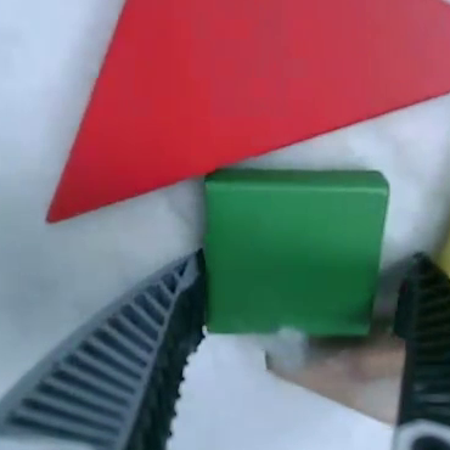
How wide does the hand have to open to take the green square?
3.4 cm

What's the camera's distance to the green square?
10.6 cm

camera to the red triangle distance pls
9.2 cm

